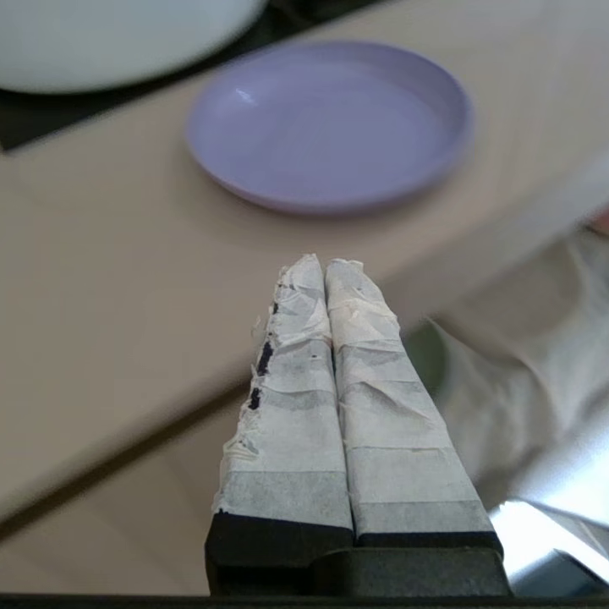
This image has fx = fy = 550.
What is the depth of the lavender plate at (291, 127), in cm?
38.2
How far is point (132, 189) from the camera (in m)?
0.394
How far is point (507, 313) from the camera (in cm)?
82.6
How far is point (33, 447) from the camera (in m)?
0.274
